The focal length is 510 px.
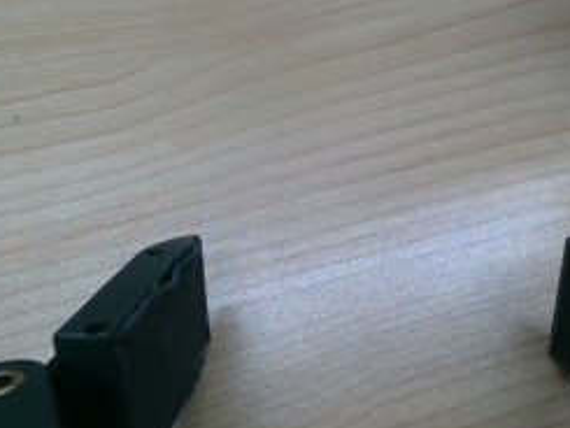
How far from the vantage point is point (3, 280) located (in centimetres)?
11.8

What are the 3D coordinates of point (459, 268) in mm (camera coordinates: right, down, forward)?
(39, 12, 109)

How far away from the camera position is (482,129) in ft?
0.43

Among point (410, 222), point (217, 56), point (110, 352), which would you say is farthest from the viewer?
point (217, 56)

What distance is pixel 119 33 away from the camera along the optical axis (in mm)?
160

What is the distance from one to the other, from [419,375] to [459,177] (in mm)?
51

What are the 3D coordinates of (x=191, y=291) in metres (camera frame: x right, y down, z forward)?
(-0.015, 0.013, 0.084)

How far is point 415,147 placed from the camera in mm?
128

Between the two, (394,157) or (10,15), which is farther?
(10,15)

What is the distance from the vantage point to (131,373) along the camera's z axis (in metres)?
0.07

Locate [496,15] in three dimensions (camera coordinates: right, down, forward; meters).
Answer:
(0.065, -0.061, 0.153)

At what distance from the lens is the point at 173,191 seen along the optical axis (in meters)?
0.13

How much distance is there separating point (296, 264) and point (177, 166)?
0.135 ft

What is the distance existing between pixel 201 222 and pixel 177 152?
0.02 metres

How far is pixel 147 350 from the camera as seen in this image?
2.71 inches

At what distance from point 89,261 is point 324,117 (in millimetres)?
68

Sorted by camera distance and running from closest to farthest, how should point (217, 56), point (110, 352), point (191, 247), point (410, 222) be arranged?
point (110, 352), point (191, 247), point (410, 222), point (217, 56)

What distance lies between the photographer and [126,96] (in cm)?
14.5

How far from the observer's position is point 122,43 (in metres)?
0.16

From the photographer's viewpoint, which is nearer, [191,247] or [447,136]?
[191,247]

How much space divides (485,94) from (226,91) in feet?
0.23

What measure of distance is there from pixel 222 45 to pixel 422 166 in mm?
71

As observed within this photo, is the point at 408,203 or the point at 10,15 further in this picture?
the point at 10,15
